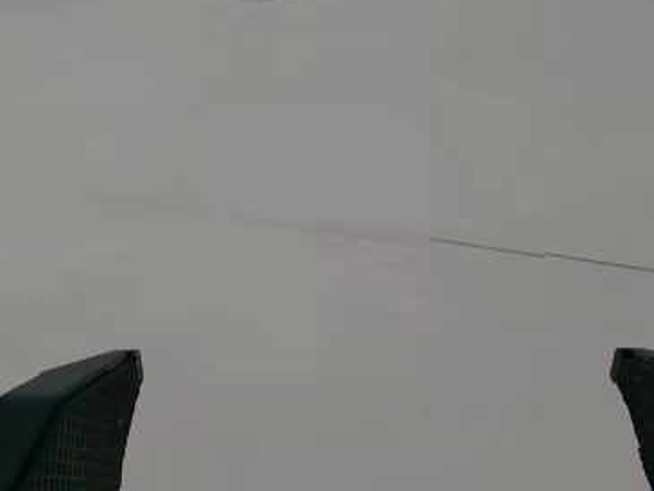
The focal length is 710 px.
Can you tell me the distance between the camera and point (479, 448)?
0.716ft

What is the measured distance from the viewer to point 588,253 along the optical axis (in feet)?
0.976

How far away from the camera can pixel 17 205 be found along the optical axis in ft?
1.299

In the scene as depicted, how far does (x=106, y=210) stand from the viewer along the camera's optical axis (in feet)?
1.239

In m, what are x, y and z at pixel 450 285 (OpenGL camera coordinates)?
(0.049, -0.017, -0.293)

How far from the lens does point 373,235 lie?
327mm

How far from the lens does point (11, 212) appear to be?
0.389 meters

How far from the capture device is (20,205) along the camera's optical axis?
395 mm

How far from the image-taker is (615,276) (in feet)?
0.931

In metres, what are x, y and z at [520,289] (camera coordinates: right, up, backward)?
(0.075, -0.018, -0.285)

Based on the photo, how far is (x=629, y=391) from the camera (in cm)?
9.9
